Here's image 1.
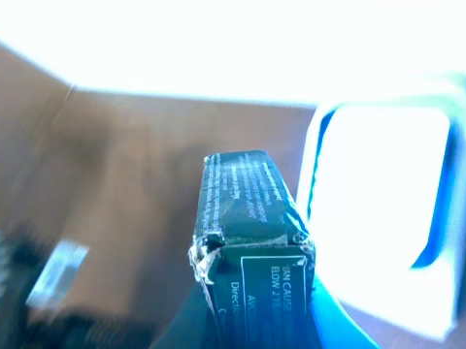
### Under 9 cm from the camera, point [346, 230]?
no

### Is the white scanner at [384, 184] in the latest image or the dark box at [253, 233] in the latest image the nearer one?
the dark box

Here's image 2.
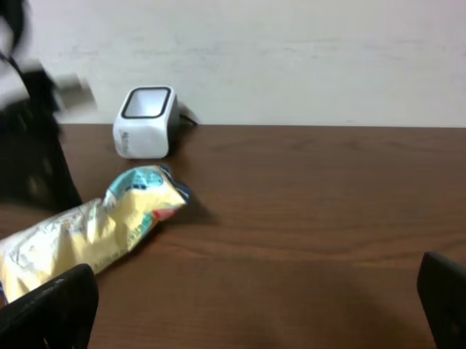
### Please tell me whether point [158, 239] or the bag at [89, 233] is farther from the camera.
point [158, 239]

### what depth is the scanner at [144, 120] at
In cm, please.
49 cm

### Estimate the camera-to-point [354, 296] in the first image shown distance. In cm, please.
16 cm

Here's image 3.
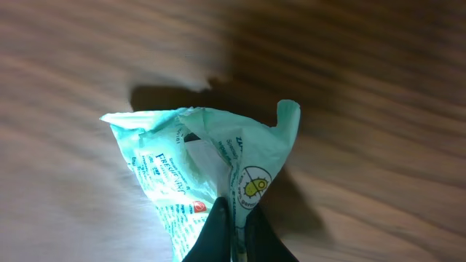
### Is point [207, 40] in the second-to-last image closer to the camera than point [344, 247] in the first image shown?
no

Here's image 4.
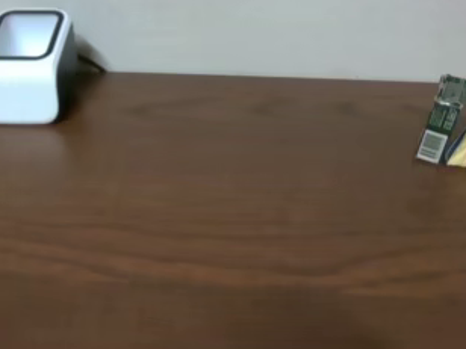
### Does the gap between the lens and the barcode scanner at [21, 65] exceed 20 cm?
yes

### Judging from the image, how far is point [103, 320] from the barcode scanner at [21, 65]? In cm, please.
27 cm

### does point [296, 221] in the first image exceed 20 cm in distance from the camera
no

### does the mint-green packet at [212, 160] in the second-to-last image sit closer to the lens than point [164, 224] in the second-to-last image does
yes

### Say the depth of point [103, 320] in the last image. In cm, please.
30 cm

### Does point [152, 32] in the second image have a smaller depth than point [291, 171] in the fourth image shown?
no

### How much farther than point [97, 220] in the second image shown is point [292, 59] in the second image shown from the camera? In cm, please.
23 cm

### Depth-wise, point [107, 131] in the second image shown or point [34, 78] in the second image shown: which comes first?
point [34, 78] in the second image shown

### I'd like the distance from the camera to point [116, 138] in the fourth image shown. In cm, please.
48 cm

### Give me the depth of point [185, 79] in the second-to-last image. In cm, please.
10 cm

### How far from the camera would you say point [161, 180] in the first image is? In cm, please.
41 cm

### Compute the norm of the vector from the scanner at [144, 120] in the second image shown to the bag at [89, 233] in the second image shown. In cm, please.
24 cm

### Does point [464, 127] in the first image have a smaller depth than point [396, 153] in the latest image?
yes

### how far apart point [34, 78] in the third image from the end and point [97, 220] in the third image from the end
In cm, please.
14 cm

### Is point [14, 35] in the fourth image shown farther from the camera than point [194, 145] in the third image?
yes

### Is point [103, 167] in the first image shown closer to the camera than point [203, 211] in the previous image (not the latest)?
no

